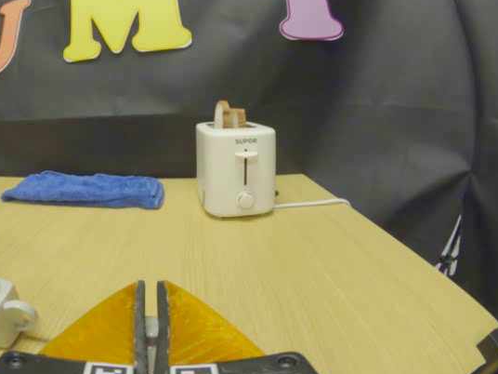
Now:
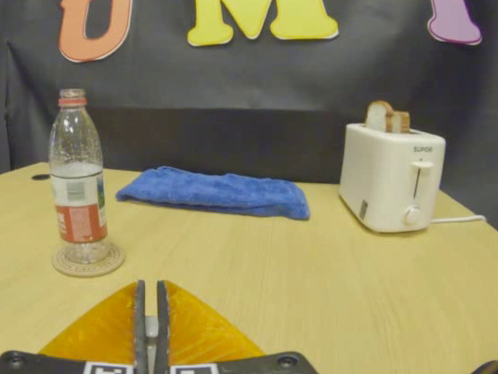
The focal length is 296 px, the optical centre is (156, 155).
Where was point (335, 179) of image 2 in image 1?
[194, 173]
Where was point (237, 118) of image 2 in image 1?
[103, 124]
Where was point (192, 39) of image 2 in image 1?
[67, 56]
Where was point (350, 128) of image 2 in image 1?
[198, 127]
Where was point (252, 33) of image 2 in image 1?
[116, 48]
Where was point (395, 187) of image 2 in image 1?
[224, 176]
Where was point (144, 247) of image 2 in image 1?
[13, 235]
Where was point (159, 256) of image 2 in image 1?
[22, 241]
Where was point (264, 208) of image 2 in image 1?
[118, 201]
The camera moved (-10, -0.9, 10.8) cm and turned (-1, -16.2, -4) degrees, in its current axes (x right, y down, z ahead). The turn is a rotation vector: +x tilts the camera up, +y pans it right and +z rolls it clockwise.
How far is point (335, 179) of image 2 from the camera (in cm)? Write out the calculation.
Same point in image 1: (194, 173)
Lens distortion: too large to triangulate
Depth ≈ 57.2 cm
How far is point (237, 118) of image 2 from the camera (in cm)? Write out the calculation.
Same point in image 1: (103, 124)
Lens distortion: too large to triangulate
Depth ≈ 65.5 cm
